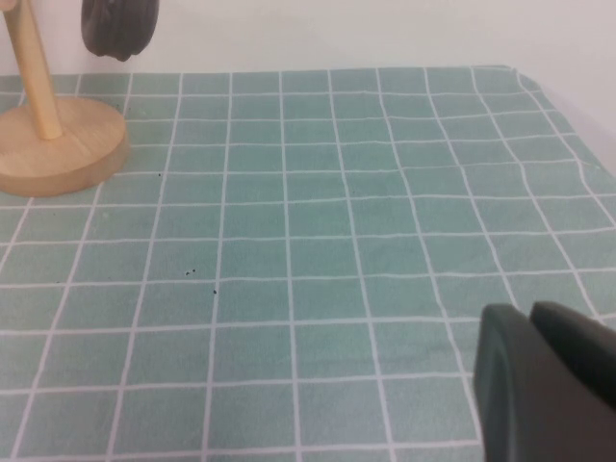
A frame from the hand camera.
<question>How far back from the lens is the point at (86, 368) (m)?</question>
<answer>I'd estimate 0.341 m.</answer>
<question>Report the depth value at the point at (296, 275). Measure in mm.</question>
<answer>It's roughly 397 mm from the lens.</answer>
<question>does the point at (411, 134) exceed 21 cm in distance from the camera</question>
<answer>yes</answer>
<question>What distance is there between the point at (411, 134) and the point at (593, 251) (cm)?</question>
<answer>Best guess: 18.9 cm.</answer>
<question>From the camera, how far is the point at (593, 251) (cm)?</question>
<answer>Around 41.7 cm.</answer>
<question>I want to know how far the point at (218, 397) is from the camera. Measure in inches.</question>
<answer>I'd say 12.8 in.</answer>
